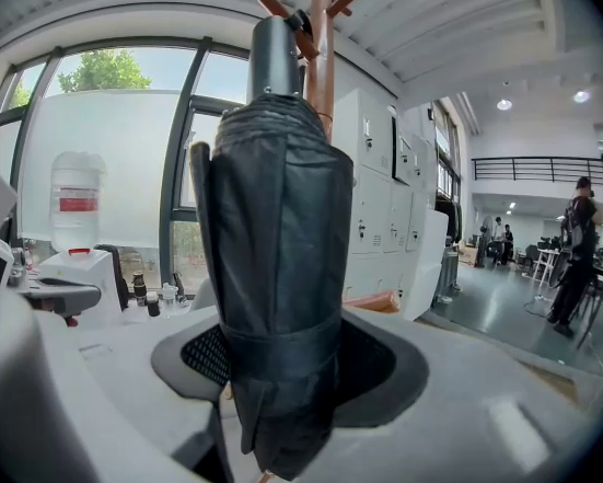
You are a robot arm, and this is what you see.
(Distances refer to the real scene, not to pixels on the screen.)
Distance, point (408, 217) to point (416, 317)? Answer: 104.4 cm
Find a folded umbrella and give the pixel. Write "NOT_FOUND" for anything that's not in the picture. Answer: (277, 232)
